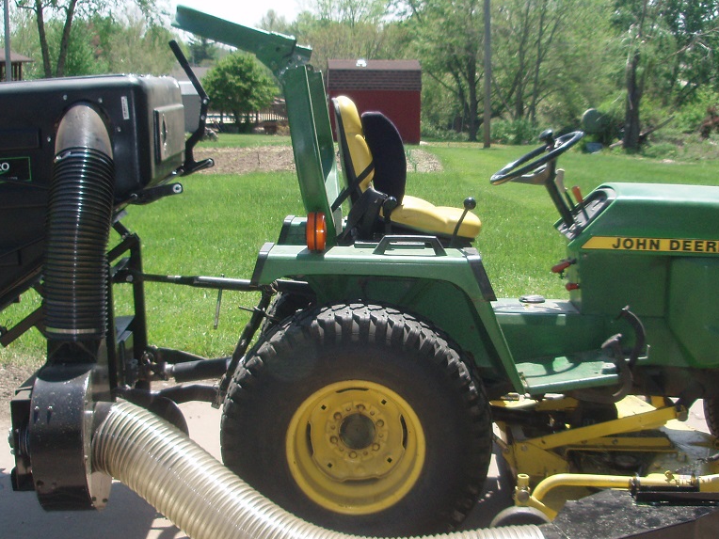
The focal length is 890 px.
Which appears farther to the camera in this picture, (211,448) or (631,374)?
(211,448)

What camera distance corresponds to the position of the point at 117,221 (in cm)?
414

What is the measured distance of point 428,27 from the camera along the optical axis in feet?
131

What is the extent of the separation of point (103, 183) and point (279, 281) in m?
0.81

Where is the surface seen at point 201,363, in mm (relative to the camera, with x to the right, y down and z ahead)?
(-735, 437, 4161)

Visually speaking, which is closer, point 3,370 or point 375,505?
point 375,505

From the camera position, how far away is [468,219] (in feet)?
17.8

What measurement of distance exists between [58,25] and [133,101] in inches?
1635

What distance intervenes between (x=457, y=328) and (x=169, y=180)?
4.96 feet

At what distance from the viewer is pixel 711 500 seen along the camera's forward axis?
10.6 feet

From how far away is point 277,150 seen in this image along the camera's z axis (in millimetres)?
23863

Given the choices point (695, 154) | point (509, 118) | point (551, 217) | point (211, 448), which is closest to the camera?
point (211, 448)

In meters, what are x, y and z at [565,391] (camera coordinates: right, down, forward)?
(0.84, 0.50, 3.64)

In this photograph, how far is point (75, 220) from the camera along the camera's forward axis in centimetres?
315

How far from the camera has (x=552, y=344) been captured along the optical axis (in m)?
3.85

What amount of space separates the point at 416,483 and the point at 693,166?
22.9 metres

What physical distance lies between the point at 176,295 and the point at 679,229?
4.82m

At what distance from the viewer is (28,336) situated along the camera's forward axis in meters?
6.21

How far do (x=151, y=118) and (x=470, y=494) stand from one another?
6.42ft

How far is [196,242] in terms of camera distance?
10.0m

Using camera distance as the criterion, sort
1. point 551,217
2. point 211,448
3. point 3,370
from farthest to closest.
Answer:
point 551,217 → point 3,370 → point 211,448

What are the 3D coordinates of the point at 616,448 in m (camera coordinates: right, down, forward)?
(1.09, 0.76, 3.79)
